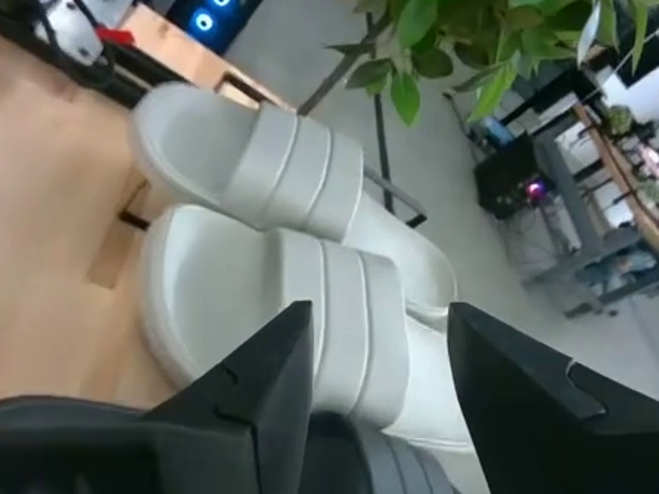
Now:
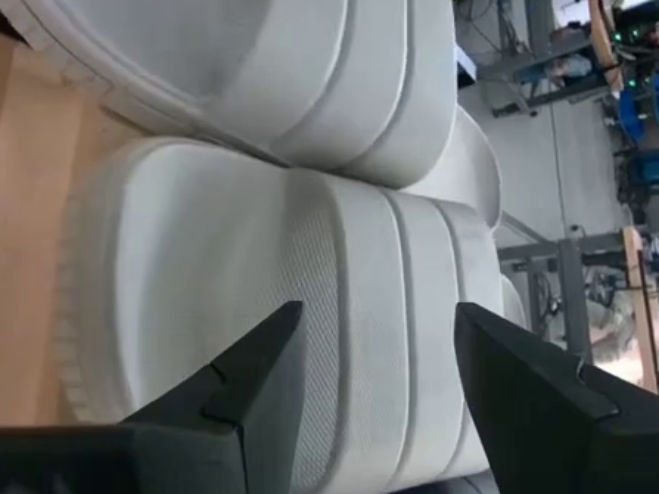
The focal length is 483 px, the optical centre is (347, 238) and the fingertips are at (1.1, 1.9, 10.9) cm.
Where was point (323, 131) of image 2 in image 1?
[280, 208]
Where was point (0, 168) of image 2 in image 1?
[116, 296]
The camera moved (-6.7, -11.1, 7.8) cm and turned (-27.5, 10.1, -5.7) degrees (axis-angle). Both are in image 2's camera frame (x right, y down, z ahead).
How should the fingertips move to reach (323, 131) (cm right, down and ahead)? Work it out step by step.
Match in image 1: (280, 208)
Lens distortion: small
Without the rotation = (280, 208) rotated by (27.5, -10.1, 5.7) degrees = (186, -75)
Parallax in y = -75 − 131 = -206 px
Pixels from centre = -75 − 238 = -313 px
Depth = (focal length × move down − pixels from centre × move ahead) ÷ parallax = (483 × (-11.1) − (-313) × 7.8) ÷ (-206) = (-5361.3 − (-2441.4)) ÷ (-206) = -2919.9 ÷ (-206) = 14.2 cm
Right of the camera = (x − centre x) × depth ÷ focal length = (323 − 347) × 14.2 ÷ 483 = -0.7 cm
Down from the camera = (y − centre y) × depth ÷ focal length = (131 − 238) × 14.2 ÷ 483 = -3.1 cm
From the fingertips = (right, down, depth) − fingertips = (-0.7, -3.1, 14.2) − (1.1, 1.9, 10.9) = (-1.8, -5.0, 3.3) cm
Between the fingers? no
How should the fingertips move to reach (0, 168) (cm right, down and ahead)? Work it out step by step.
Match in image 1: (116, 296)
Lens distortion: small
Without the rotation = (116, 296) rotated by (27.5, -10.1, 5.7) degrees = (-18, 14)
Parallax in y = 14 − 168 = -154 px
Pixels from centre = 14 − 238 = -224 px
Depth = (focal length × move down − pixels from centre × move ahead) ÷ parallax = (483 × (-11.1) − (-224) × 7.8) ÷ (-154) = (-5361.3 − (-1747.2)) ÷ (-154) = -3614.1 ÷ (-154) = 23.5 cm
Right of the camera ≈ -17.1 cm
Down from the camera ≈ -3.4 cm
From the fingertips = (right, down, depth) − fingertips = (-17.1, -3.4, 23.5) − (1.1, 1.9, 10.9) = (-18.2, -5.3, 12.6) cm
Between the fingers? no
